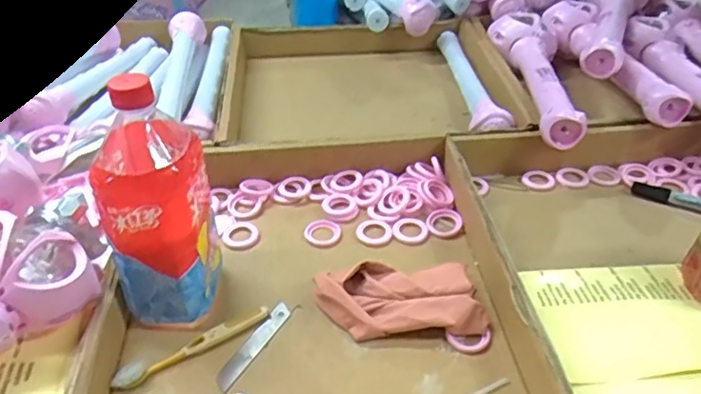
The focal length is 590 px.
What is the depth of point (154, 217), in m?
0.45
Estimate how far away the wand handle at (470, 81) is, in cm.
83.1
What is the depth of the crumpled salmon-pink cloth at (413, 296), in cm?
53.0
